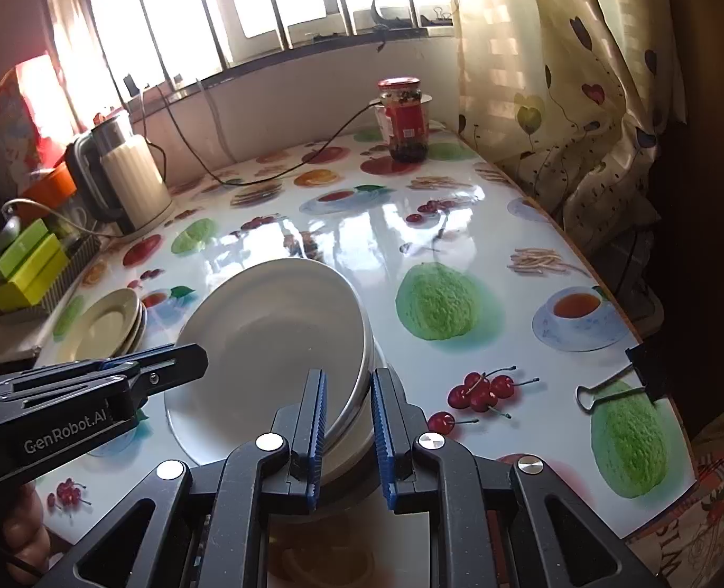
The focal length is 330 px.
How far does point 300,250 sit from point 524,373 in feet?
0.877

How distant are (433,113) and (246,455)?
29.56 inches

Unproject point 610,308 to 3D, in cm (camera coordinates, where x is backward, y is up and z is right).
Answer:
(-22.8, -1.3, 22.3)

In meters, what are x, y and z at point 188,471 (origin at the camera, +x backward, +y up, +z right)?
(-0.062, -0.043, -0.041)

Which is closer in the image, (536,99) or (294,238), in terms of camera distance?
(294,238)

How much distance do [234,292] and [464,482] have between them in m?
0.146

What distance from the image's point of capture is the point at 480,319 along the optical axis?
0.831 feet

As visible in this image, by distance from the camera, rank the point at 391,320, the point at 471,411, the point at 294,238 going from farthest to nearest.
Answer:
the point at 294,238 > the point at 391,320 > the point at 471,411

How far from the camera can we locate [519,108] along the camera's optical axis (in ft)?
1.487

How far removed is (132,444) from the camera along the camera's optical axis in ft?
0.696

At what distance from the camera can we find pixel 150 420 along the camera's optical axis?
0.230 meters

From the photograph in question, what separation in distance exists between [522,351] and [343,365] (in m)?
0.155

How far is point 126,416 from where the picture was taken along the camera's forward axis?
3.05 inches

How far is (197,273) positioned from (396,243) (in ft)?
0.808

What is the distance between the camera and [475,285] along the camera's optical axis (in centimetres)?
28.0

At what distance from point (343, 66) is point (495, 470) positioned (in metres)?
0.720

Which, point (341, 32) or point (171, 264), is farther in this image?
point (341, 32)

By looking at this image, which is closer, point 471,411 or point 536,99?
point 471,411

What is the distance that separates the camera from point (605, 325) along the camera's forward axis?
0.718 ft

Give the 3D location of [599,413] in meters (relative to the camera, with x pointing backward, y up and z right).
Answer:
(-0.171, -0.083, 0.167)

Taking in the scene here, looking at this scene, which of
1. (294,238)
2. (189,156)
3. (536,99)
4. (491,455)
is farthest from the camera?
(189,156)

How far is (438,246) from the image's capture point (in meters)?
0.327

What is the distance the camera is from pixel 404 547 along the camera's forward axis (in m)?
0.144
